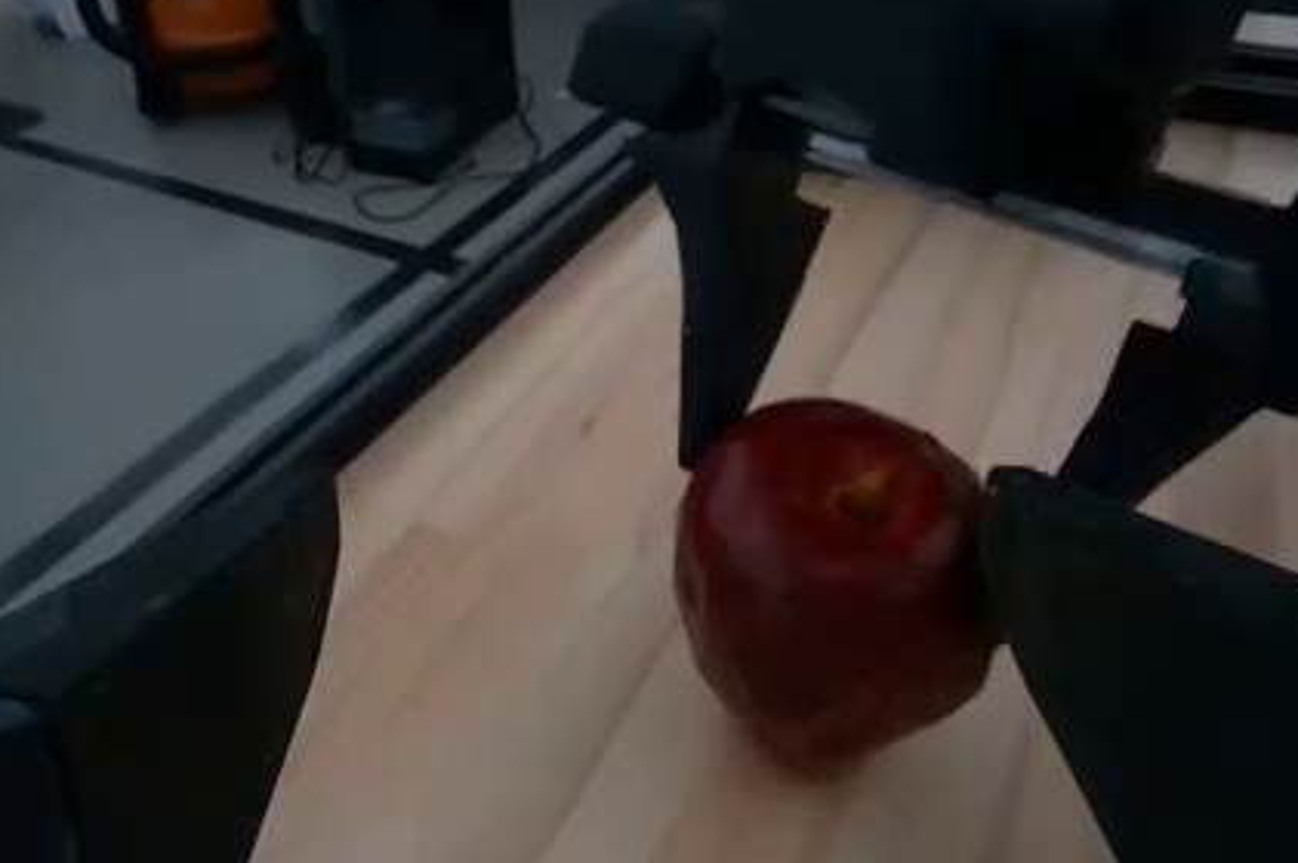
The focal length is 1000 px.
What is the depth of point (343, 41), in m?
2.258
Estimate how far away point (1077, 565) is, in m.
0.090
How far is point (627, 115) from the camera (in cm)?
22.2
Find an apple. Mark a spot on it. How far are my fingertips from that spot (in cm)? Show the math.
Where the fingertips would meet: at (679, 520), depth: about 11.0 cm
Apple: at (830, 580), depth: about 19.6 cm
Forward = object depth - fingertip depth = 19.6 - 11.0 = 8.6 cm
Right of the fingertips: about 3.8 cm
Down from the fingertips: about 2.7 cm
Straight-line distance = sqrt(forward^2 + right^2 + down^2) = sqrt(8.6^2 + 3.8^2 + 2.7^2) = 9.8 cm
